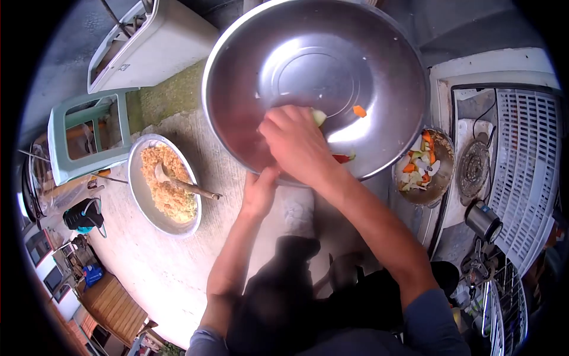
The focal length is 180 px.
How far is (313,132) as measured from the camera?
263mm

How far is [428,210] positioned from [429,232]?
7.9 centimetres

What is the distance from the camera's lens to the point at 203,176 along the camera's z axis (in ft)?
1.864

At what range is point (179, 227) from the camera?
1.858ft

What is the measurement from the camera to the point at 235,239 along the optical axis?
0.299 metres

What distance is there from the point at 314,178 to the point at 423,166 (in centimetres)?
25.1

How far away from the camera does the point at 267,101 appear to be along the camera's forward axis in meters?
0.282

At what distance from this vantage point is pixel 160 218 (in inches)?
22.41

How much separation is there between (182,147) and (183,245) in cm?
47.7

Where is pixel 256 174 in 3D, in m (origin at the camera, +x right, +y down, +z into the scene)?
(-0.066, -0.004, 0.287)

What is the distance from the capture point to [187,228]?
1.781 feet

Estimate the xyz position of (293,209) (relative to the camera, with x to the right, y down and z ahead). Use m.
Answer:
(-0.012, 0.093, 0.517)

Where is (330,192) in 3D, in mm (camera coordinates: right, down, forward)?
(46, 22, 252)

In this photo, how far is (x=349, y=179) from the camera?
26.1 cm

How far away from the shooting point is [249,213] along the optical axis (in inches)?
11.35
